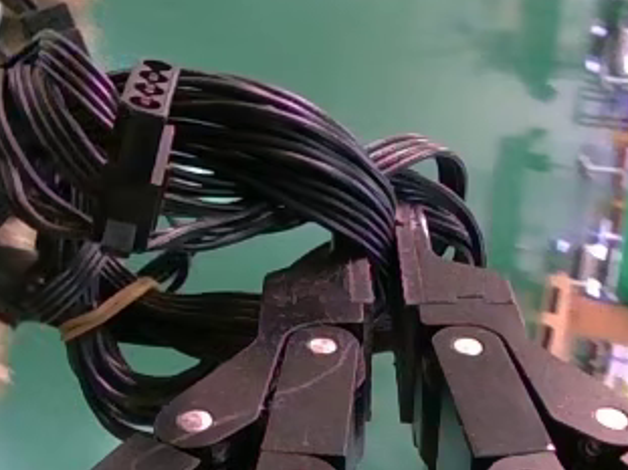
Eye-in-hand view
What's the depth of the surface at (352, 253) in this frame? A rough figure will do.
6 inches
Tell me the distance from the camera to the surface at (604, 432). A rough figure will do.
4 inches
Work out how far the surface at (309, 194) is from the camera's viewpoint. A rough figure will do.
6 inches
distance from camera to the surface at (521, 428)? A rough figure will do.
4 inches
